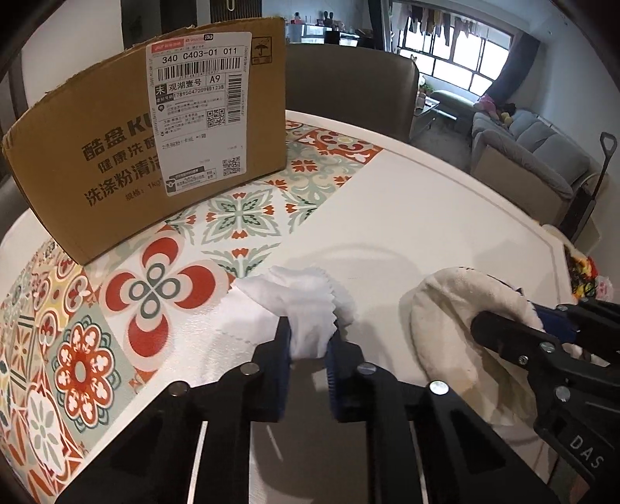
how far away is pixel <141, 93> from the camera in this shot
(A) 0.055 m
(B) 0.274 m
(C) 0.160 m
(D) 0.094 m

D

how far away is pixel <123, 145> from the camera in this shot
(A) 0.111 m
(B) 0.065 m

A

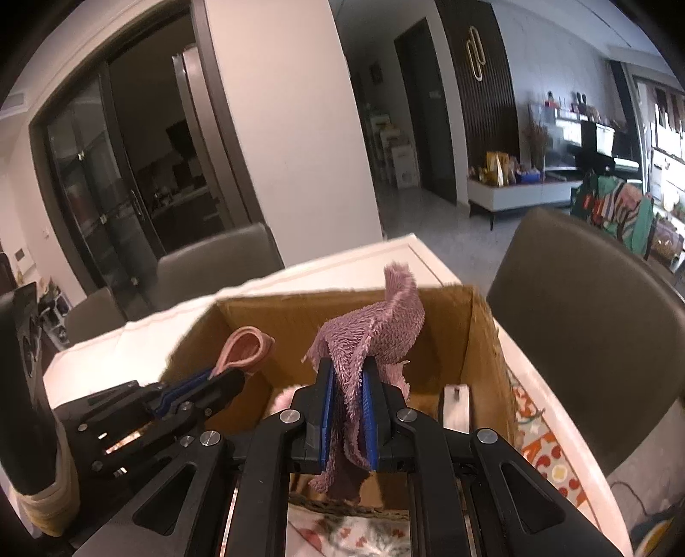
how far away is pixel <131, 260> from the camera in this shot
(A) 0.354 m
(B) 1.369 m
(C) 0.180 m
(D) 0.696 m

B

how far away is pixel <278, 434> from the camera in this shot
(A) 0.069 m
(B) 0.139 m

A

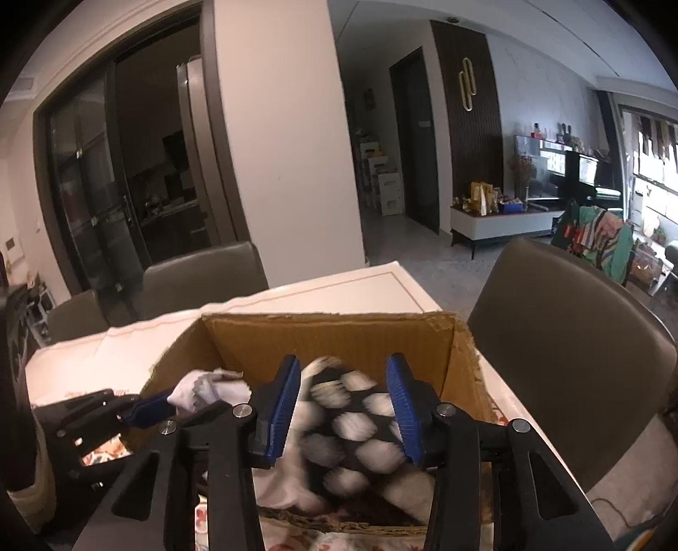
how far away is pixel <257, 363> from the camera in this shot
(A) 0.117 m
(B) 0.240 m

B

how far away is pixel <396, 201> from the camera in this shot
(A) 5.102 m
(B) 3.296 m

B

